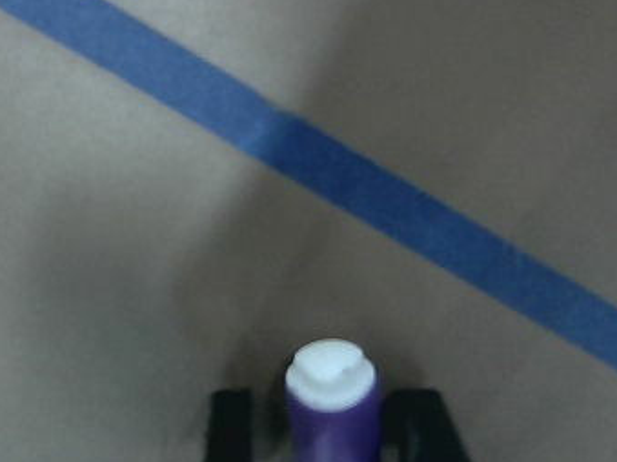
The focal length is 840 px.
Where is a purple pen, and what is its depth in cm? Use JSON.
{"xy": [333, 391], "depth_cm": 14.0}
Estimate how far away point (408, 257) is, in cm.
14.5
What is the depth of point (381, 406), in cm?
15.2
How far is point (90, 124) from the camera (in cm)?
13.8
